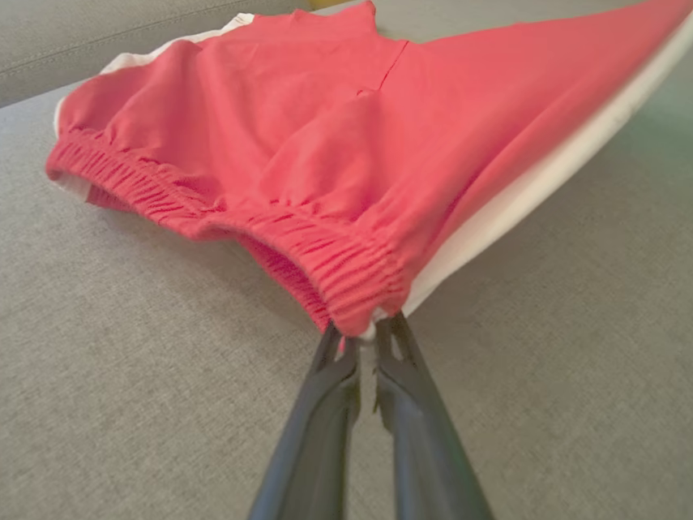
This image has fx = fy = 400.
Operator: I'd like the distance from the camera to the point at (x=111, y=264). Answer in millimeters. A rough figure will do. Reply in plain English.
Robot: From the viewpoint of this photo, the point at (x=111, y=264) is 186 mm away.
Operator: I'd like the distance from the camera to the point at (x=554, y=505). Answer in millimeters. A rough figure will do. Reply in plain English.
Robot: From the viewpoint of this photo, the point at (x=554, y=505) is 142 mm away.
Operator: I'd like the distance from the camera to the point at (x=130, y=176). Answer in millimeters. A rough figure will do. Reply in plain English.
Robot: From the viewpoint of this photo, the point at (x=130, y=176) is 164 mm away.
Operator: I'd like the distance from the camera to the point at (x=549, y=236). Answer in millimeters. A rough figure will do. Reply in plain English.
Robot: From the viewpoint of this photo, the point at (x=549, y=236) is 212 mm away.
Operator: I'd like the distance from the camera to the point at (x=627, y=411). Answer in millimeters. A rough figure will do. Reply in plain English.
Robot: From the viewpoint of this photo, the point at (x=627, y=411) is 164 mm away.
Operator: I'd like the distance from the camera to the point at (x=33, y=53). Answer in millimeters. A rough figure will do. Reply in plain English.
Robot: From the viewpoint of this photo, the point at (x=33, y=53) is 411 mm away.
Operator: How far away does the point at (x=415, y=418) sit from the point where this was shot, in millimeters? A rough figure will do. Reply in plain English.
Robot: By my estimate, the point at (x=415, y=418) is 70 mm from the camera.
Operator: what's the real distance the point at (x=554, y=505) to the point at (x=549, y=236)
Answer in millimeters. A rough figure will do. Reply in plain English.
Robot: From the point at (x=554, y=505) to the point at (x=549, y=236) it is 132 mm.
